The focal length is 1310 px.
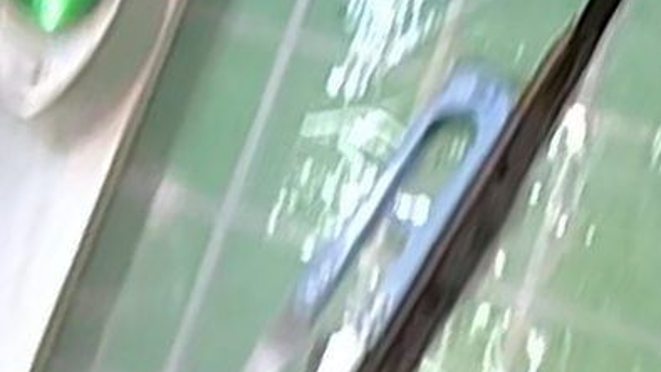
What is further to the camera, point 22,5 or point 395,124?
point 395,124

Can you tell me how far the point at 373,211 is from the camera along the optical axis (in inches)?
12.70

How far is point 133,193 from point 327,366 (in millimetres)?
67

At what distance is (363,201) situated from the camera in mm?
324

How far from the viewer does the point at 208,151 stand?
33.8 cm

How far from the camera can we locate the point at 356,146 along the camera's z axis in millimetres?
328

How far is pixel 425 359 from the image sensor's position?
0.312 metres

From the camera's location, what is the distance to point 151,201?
0.337 metres

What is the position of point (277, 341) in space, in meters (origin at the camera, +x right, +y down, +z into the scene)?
(-0.012, 0.037, 0.318)

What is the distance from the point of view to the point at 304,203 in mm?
325

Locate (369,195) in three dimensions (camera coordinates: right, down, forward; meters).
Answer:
(0.010, 0.002, 0.324)

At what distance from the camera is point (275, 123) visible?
0.333 m

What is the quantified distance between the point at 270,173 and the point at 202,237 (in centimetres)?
2.3

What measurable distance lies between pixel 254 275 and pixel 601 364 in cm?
8.7

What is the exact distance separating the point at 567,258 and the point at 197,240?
0.301ft

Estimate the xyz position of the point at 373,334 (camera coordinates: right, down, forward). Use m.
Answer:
(0.010, 0.035, 0.312)

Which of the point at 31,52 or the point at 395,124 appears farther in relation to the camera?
the point at 395,124

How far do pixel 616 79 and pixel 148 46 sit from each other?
0.375 feet

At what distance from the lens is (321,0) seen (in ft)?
1.113

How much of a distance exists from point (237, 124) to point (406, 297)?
0.210 feet
